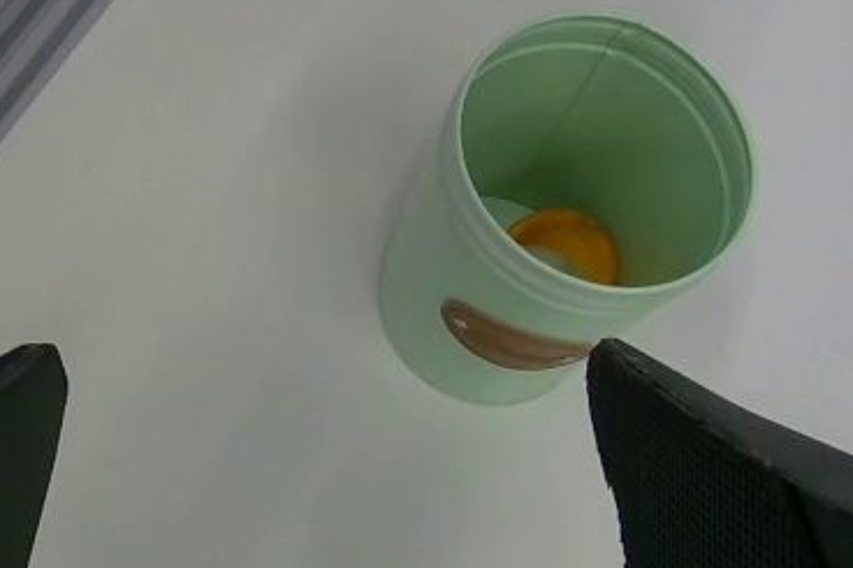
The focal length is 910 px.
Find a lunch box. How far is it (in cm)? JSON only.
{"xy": [460, 258], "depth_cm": 31.7}
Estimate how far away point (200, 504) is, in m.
0.391
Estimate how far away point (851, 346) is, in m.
0.446
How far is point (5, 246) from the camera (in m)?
0.430
